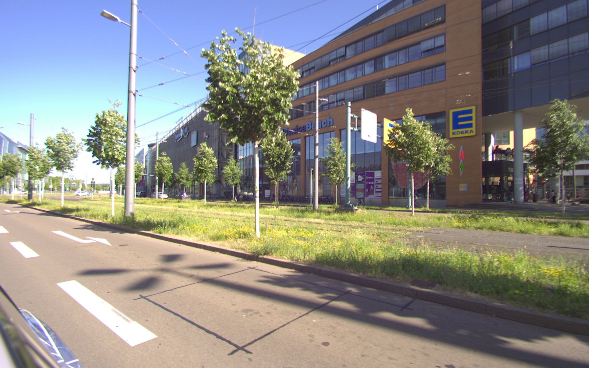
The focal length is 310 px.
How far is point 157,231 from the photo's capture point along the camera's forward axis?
9767 mm

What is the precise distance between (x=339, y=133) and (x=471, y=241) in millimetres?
35194

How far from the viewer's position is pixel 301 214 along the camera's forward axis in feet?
71.5

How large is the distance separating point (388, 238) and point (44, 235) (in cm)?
1180

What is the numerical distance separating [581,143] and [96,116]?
31.1 metres

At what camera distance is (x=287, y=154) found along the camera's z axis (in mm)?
24743

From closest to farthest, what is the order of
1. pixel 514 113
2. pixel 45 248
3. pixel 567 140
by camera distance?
pixel 45 248 < pixel 567 140 < pixel 514 113

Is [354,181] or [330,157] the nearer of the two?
[330,157]

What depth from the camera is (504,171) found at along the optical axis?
34160mm

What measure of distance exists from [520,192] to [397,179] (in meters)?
12.2

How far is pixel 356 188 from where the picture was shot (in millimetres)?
41733

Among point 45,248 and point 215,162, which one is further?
point 215,162

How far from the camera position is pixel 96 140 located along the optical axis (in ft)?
50.0

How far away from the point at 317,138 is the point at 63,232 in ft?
54.3

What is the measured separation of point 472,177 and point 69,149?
37.1 m

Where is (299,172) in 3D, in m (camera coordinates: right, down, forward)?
(1.64, -1.61, 50.37)

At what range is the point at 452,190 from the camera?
32.9 meters

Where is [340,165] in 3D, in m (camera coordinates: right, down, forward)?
(5.53, -1.89, 33.85)

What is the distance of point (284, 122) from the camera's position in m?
8.14

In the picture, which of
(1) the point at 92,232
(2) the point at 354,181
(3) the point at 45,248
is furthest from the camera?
(2) the point at 354,181

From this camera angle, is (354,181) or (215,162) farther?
(354,181)

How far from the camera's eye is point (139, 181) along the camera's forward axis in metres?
48.6

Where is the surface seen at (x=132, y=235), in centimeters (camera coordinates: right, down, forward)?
(-527, 170, 1025)
